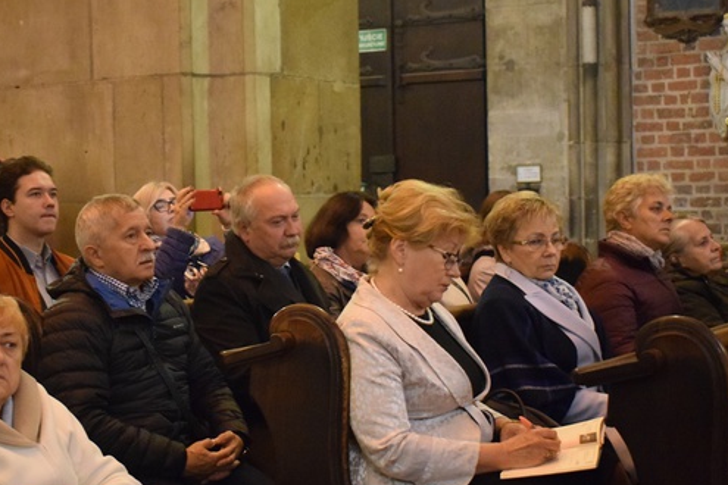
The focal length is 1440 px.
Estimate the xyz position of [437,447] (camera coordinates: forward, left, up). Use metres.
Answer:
(3.36, -0.17, -0.48)

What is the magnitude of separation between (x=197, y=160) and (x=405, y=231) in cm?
280

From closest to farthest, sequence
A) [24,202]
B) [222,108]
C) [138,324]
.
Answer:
[138,324]
[24,202]
[222,108]

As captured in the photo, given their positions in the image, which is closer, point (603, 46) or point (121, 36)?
point (121, 36)

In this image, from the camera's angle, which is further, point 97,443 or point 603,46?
point 603,46

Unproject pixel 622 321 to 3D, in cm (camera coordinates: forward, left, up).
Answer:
(505, -90, -27)

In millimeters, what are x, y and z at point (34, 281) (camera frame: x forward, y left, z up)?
(4890, 1124, -133)

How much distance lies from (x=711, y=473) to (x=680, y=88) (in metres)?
8.19

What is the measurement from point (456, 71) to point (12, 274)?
8.07 meters

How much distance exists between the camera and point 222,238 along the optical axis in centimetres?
633

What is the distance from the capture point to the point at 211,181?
627 centimetres

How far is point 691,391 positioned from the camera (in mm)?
3140

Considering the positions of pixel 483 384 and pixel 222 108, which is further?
pixel 222 108

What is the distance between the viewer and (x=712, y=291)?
5.85 meters

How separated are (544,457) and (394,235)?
65 cm

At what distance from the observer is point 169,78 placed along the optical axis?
20.2ft

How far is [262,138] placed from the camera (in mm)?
6256

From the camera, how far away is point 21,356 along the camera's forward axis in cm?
317

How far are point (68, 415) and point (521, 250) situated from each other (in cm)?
172

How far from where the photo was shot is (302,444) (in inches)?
134

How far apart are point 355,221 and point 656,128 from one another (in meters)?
6.14

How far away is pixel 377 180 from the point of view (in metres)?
12.8

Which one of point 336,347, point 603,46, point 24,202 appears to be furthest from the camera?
point 603,46
